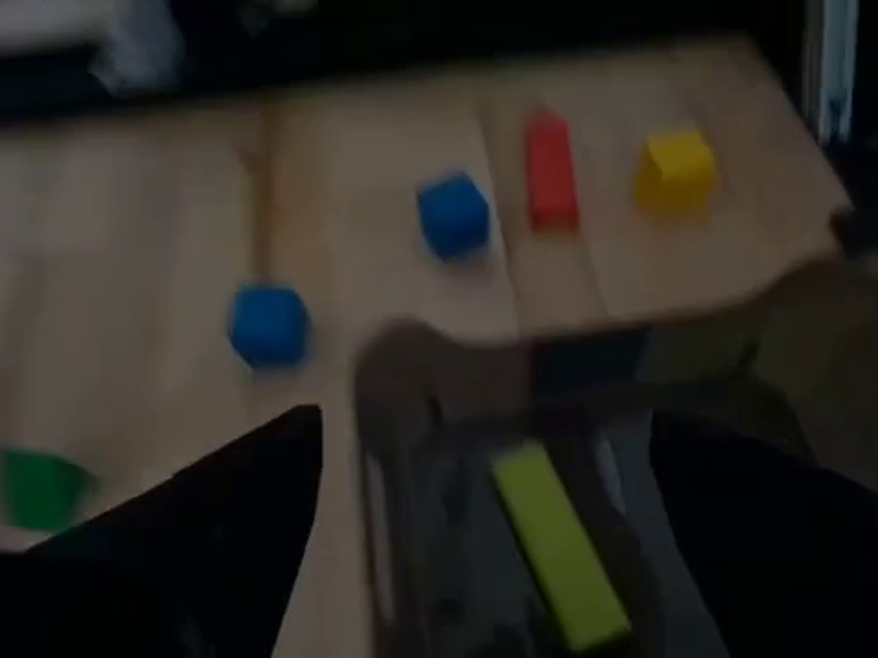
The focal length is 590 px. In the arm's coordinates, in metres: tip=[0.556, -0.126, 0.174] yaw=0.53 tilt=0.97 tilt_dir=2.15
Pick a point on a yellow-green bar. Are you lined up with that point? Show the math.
Yellow-green bar: pixel (555, 551)
Where the gripper would land if lowered vertically: (495, 609)
Offset right in the picture ≈ 0.023 m
Offset up in the picture ≈ 0.016 m
Picture right, in the arm's axes = (cos(yaw), sin(yaw)) = (cos(0.53), sin(0.53)) = (0.863, 0.506)
Picture up, in the arm's axes = (-sin(yaw), cos(yaw)) = (-0.506, 0.863)
Move = offset right × picture right + offset up × picture up = 0.023 × (0.863, 0.506) + 0.016 × (-0.506, 0.863) = (0.012, 0.025) m
Target = tip + move = (0.556, -0.126) + (0.012, 0.025) = (0.568, -0.101) m
Length of the move = √(0.012² + 0.025²) = 0.028 m
Lined up (within 0.02 m)? 0.028 ≥ 0.02, so no
